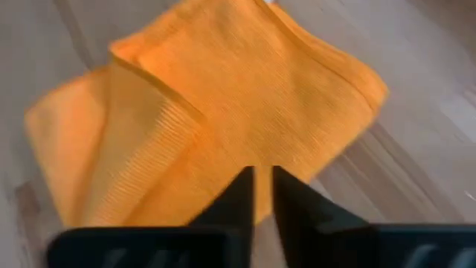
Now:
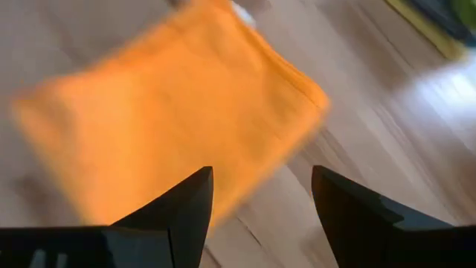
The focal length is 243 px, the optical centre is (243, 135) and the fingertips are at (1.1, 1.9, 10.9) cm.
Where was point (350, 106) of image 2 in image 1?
[417, 91]
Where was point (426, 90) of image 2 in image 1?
out of view
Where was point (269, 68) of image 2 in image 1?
[297, 51]
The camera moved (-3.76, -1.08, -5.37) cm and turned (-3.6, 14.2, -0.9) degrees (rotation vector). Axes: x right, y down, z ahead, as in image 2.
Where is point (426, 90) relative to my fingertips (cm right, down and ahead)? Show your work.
Same point in image 1: out of view, so can't triangulate
Depth ≈ 24.3 cm
Right of the camera ≈ 18.5 cm
Down from the camera ≈ -4.5 cm
From the fingertips = (right, down, depth) − fingertips = (18.5, -4.5, 24.3) − (1.1, 1.9, 10.9) = (17.4, -6.4, 13.4) cm
Would closing now pinch that exact spot? no
